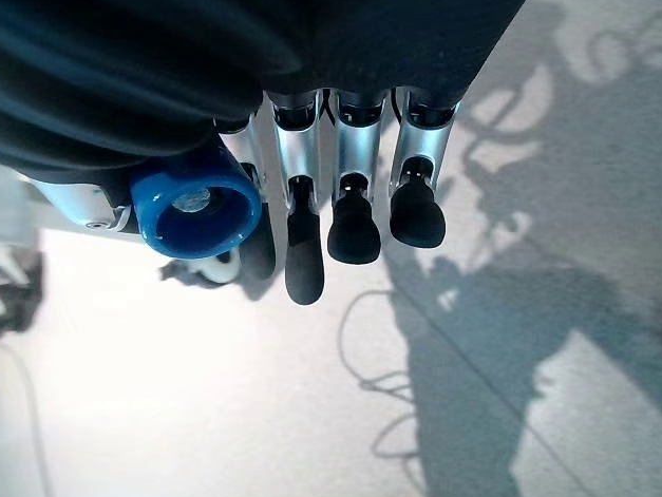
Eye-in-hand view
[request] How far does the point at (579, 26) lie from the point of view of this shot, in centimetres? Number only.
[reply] 37.2
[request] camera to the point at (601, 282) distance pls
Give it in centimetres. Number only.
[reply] 36.9
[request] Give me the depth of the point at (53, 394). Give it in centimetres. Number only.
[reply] 75.7
